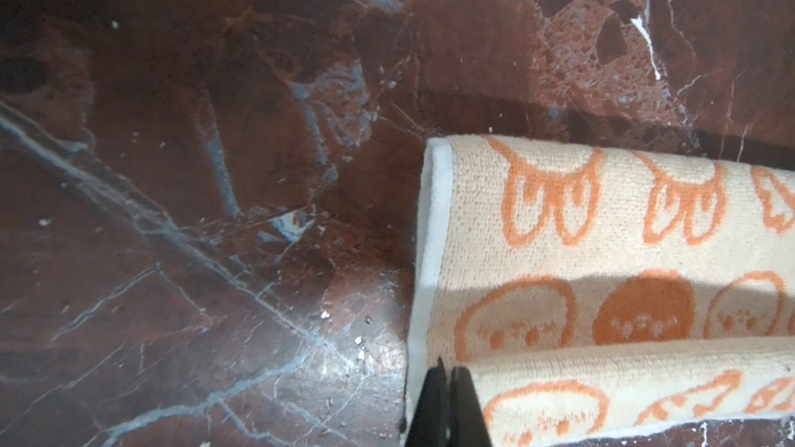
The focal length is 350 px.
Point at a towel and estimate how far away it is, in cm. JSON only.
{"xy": [642, 292], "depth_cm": 14.2}
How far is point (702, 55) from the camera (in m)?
0.15
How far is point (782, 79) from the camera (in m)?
0.17
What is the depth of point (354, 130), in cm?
11.9
